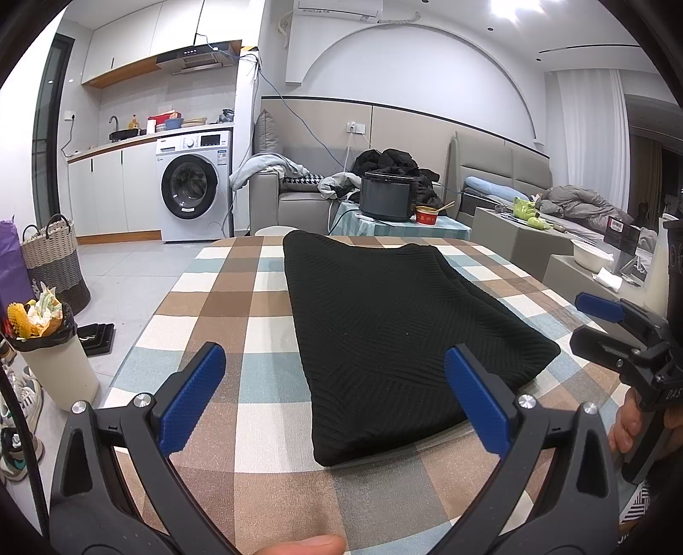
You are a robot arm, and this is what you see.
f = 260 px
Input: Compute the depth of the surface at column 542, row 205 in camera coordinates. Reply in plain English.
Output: Seen from the camera, the surface at column 542, row 205 lies at a depth of 86.9 inches.
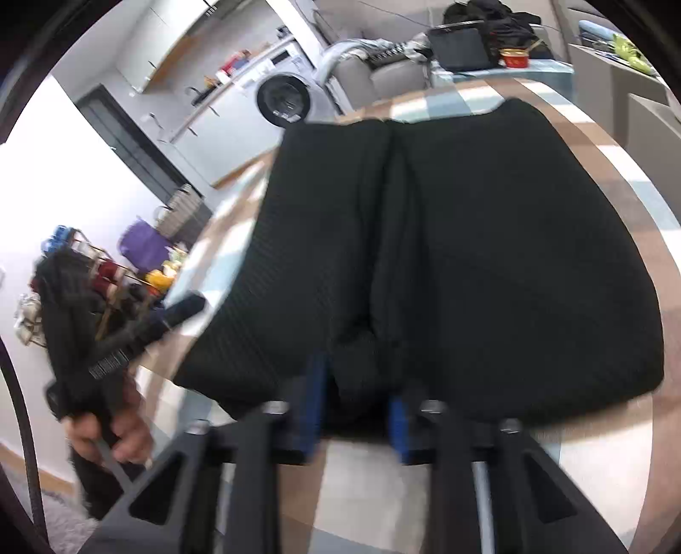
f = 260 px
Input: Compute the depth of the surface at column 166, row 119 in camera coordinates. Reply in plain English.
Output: Seen from the camera, the surface at column 166, row 119 lies at a depth of 80.7 inches.
